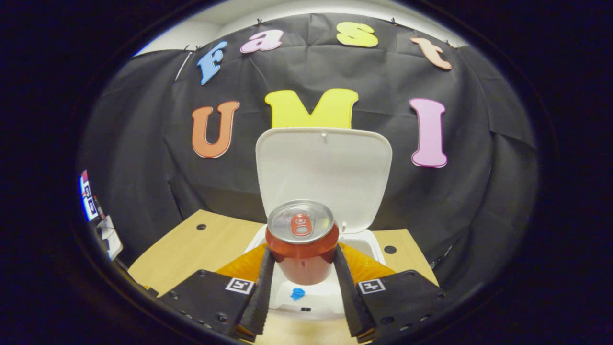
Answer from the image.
Q1. In terms of distance to the camera, which is greater: the surface at (190, 131) or the surface at (277, 221)?
A1. the surface at (190, 131)

Q2. quick q: the surface at (367, 78) under 1 m from the cam? (yes/no)
A2. yes

Q3. farther from camera: the surface at (388, 282) or the surface at (402, 191)?
A3. the surface at (402, 191)

Q4. How far is the surface at (395, 174) from where the picture was taken?
A4. approx. 0.500 m

Q5. I want to know how far the surface at (279, 114) is from the camera.
A5. approx. 0.536 m

Q6. How far are the surface at (279, 114) and the surface at (395, 174) from each other?
A6. approx. 0.506 m

Q7. Estimate the distance that separates the surface at (388, 282) and the surface at (402, 191).
A7. approx. 0.563 m

